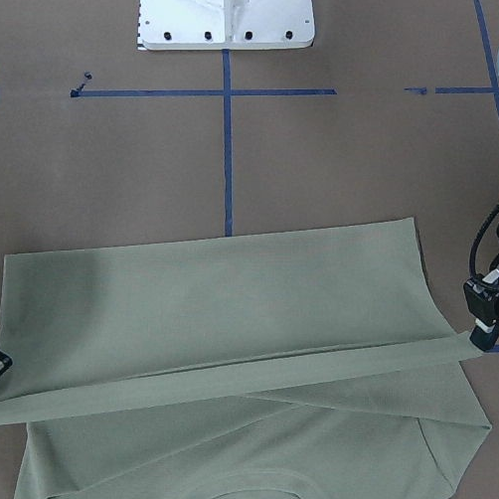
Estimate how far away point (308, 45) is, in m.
1.03
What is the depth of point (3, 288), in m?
0.84
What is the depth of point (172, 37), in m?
1.02
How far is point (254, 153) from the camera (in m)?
0.96
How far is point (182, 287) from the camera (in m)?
0.85
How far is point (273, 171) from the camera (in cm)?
95.0
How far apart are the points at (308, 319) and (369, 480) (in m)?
0.20
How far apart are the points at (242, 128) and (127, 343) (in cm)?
35.2
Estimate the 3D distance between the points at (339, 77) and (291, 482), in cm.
58.5
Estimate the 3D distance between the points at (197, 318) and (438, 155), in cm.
41.6
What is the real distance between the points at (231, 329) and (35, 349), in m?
0.23
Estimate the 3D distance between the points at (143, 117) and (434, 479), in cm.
61.6
